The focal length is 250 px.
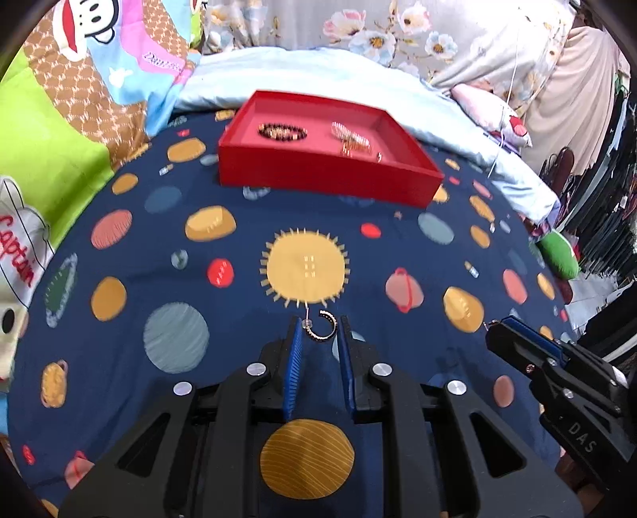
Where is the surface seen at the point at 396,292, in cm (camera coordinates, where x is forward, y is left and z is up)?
(19.3, -6.4, -2.7)

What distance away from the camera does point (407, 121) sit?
0.42 m

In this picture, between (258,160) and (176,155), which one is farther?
(176,155)

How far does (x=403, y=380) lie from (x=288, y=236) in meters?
0.15

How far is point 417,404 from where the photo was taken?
6.1 centimetres

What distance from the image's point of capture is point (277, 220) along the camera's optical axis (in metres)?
0.22

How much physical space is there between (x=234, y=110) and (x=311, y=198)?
287 millimetres

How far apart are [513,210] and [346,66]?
871 millimetres

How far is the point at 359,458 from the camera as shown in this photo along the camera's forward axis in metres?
0.11

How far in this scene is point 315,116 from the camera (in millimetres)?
390

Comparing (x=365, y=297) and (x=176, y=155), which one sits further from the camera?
(x=176, y=155)

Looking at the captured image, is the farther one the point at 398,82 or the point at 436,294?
the point at 398,82

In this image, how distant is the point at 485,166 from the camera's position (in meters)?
0.48

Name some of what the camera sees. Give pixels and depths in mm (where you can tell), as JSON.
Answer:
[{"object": "gold hoop earring", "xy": [323, 328]}, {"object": "navy planet-print blanket", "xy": [159, 279], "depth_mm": 156}, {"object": "pale blue cover", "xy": [319, 68]}, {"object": "red tray", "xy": [331, 175], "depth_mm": 235}, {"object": "dark bead bracelet", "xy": [283, 132]}]

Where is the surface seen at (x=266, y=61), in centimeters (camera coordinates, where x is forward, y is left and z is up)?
(64.1, 18.6, 69.8)

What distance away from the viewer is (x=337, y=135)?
0.35 metres

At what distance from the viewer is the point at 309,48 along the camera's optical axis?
83.7 centimetres
